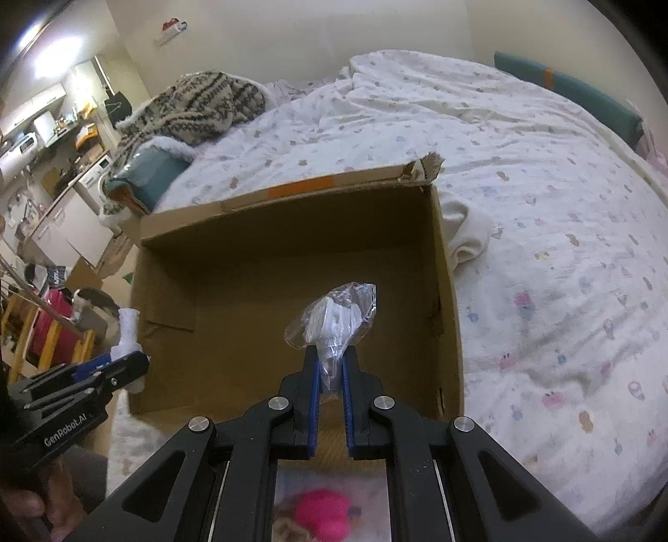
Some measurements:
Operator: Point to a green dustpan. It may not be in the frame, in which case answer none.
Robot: none
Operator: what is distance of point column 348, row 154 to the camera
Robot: 49.7 centimeters.
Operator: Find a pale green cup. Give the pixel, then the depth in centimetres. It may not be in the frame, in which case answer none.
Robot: none
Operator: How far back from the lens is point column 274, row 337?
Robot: 26.3 centimeters.
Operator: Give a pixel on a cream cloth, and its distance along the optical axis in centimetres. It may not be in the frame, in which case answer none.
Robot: column 467, row 237, 23.8 centimeters
